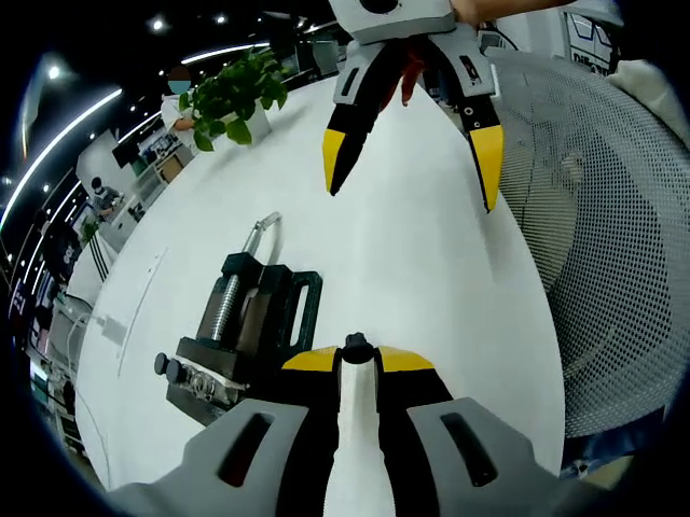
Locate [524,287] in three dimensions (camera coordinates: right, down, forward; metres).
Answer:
(0.131, 0.028, 0.138)

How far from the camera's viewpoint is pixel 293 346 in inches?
6.22

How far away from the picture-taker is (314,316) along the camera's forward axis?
0.175m

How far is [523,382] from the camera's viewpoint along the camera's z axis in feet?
0.320

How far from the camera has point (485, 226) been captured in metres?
0.183

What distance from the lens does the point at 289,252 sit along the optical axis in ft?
0.766

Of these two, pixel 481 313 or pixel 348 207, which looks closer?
pixel 481 313

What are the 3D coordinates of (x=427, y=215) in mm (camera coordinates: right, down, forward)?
(71, -34, 210)

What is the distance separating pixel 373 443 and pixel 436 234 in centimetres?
17.3

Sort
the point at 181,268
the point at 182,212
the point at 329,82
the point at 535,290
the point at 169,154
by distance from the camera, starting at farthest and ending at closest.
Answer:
the point at 169,154 > the point at 329,82 > the point at 182,212 > the point at 181,268 > the point at 535,290

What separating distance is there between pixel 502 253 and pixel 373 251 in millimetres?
114

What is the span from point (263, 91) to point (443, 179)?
1.899 ft

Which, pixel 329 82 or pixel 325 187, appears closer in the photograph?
pixel 325 187

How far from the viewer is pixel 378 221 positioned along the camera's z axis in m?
0.225

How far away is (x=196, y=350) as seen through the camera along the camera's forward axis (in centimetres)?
13.0

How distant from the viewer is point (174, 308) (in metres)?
0.237

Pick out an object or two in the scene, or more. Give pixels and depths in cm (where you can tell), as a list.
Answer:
- small dark stopper [358,348]: 12.4 cm
- mesh chair [603,214]

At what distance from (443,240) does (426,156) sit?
0.151 m
